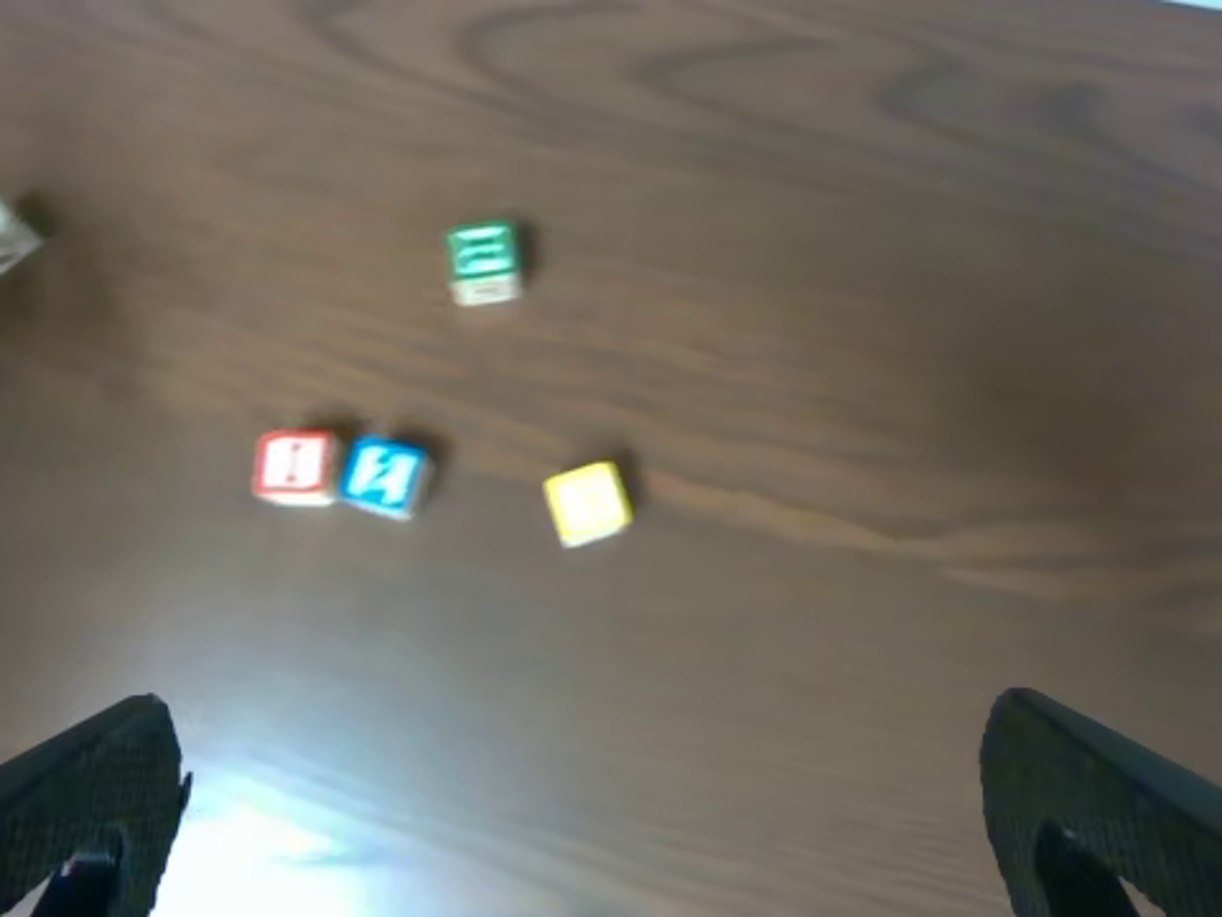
At what distance from the camera does the red-and-white block appear?
about 386 mm

How much is the width of the red-and-white block?
about 37 mm

